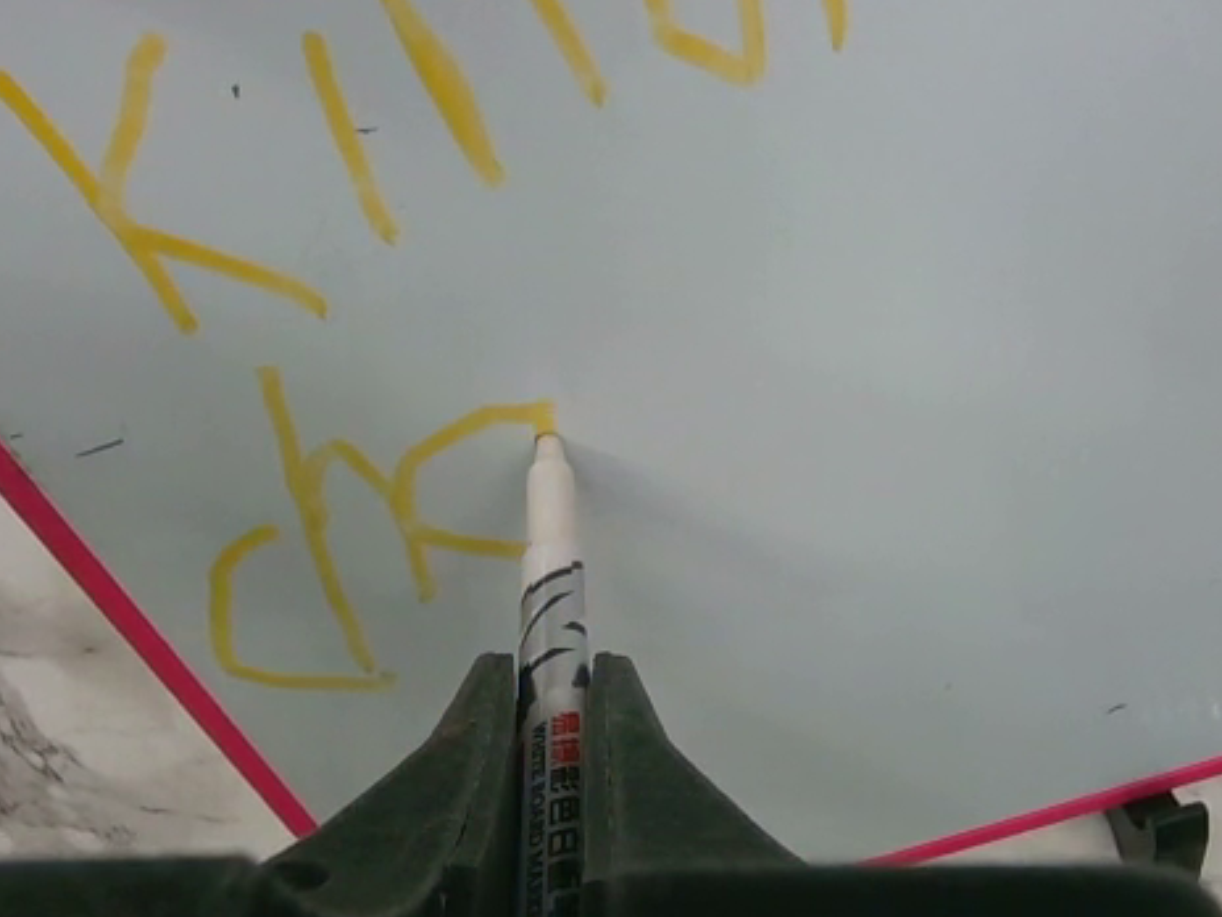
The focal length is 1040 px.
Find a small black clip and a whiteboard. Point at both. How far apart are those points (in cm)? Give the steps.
Small black clip: pixel (1160, 831), depth ≈ 24.4 cm
Whiteboard: pixel (959, 275), depth ≈ 17.2 cm
Offset across the image ≈ 13.4 cm
Depth offset = 24.4 − 17.2 = 7.2 cm
Total distance = √(offset across the image² + depth offset²) = √(13.4² + 7.2²) = 15.2 cm
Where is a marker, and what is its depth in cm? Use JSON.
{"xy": [557, 578], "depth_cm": 15.3}
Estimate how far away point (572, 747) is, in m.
0.12
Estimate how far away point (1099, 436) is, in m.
0.19
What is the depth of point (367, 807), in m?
0.09
